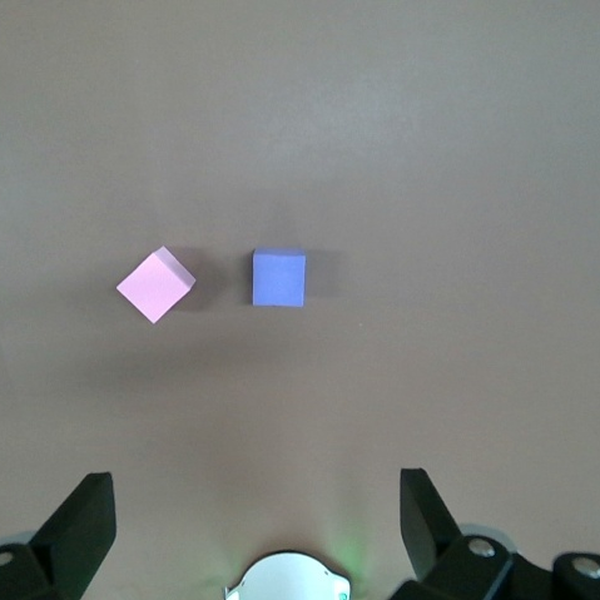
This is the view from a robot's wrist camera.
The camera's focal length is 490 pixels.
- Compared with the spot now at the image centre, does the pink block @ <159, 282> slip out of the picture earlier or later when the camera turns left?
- Later.
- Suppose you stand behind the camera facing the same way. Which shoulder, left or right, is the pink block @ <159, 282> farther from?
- Right.
